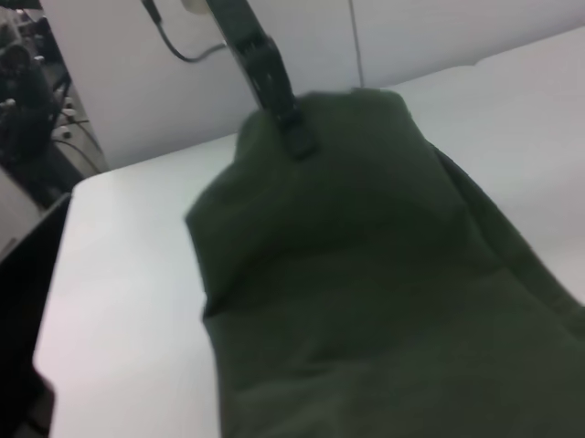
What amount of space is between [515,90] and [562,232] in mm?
336

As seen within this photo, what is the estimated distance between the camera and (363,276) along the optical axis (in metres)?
0.434

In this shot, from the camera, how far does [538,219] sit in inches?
17.89

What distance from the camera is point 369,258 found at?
17.63 inches

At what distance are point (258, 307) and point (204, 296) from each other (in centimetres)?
6.5

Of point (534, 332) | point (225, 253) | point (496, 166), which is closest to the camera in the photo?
point (534, 332)

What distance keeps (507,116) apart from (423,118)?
3.98 inches

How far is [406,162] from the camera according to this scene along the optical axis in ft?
1.485

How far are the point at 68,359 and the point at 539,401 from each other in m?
0.338

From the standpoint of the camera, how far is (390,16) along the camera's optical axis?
0.823 metres

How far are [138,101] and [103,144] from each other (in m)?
0.081

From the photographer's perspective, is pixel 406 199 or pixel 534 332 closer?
pixel 534 332

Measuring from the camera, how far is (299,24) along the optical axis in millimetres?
798

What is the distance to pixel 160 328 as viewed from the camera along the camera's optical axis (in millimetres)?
447

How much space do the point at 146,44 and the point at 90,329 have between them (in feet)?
1.472

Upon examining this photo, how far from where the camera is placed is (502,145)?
1.926ft

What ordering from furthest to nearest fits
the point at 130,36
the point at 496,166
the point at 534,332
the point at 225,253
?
the point at 130,36 → the point at 496,166 → the point at 225,253 → the point at 534,332

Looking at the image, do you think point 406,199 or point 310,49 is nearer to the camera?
point 406,199

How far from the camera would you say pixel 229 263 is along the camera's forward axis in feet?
1.476

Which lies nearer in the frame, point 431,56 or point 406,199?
point 406,199

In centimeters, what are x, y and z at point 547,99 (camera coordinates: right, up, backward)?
(29.7, 14.3, -66.5)

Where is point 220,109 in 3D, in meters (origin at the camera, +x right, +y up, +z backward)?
(-0.115, 0.165, -0.823)

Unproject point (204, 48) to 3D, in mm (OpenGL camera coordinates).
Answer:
(-132, 242, -785)
